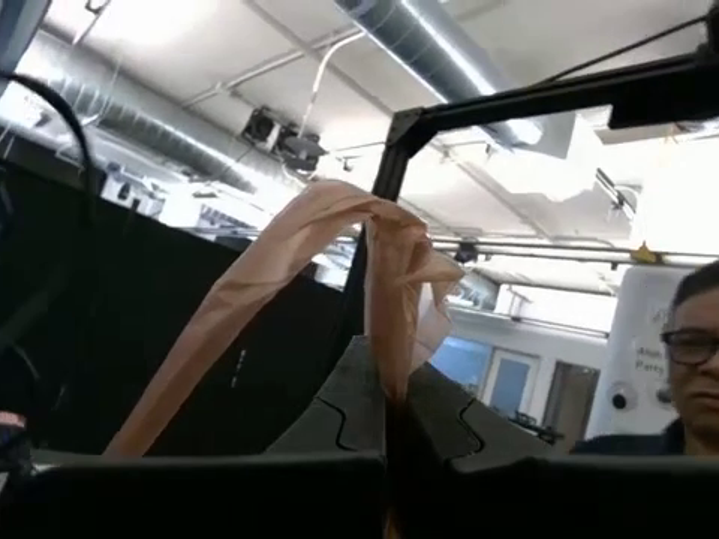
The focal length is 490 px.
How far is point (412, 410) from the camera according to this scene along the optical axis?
7.5 centimetres

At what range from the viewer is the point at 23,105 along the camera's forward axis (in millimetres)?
3912

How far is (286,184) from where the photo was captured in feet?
14.96

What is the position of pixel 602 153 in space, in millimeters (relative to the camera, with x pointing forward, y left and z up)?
(3068, -1507, 721)

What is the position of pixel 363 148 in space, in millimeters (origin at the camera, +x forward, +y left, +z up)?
(3935, -24, 974)

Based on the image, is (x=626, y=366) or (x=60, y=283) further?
(x=626, y=366)

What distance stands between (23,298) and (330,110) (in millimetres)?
2376

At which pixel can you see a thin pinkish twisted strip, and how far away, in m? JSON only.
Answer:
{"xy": [384, 324], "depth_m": 0.091}

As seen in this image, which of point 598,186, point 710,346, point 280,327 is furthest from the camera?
point 598,186

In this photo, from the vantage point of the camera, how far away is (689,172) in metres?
2.45

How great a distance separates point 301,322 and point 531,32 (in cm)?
187.9

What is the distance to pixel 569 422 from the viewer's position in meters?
4.91

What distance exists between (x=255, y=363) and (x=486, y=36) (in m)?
2.04

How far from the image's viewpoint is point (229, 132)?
14.015ft

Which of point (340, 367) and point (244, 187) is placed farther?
point (244, 187)

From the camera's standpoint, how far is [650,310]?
2.63 meters

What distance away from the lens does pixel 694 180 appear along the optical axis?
96.13 inches

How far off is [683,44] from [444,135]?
5.010ft
